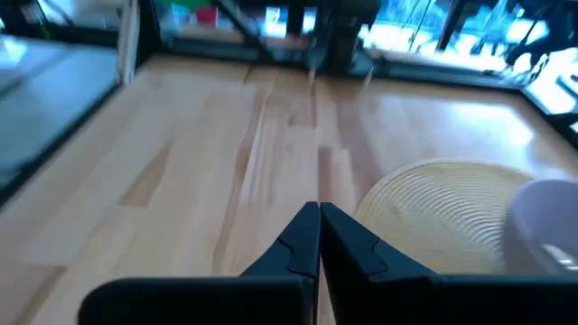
Input: Estimate the camera's range to the point at (236, 78). Reply in plain English.
Output: The depth is 53.1 centimetres.
Input: I need to know: is the point at (253, 281) nearer the camera than the point at (288, 74) is? Reply YES or NO.
Output: YES
Input: Checking: how far is the point at (255, 220) from my camera right now? Reply in plain English.
Output: The depth is 31.2 centimetres.
Input: depth from camera for the point at (368, 104)
Reply in plain English.
Output: Roughly 50.6 centimetres from the viewpoint.
Input: Is the point at (108, 20) nearer to the point the photo was taken from than the point at (116, 201)? Reply YES or NO.
Output: NO
Input: Estimate the distance that separates the point at (236, 78) and the point at (255, 220). Reply in plain English.
Output: That's roughly 31.2 centimetres.
Input: Distance between the point at (288, 74) and the point at (108, 20) please
Reply in plain English.
Output: About 38.7 centimetres apart.
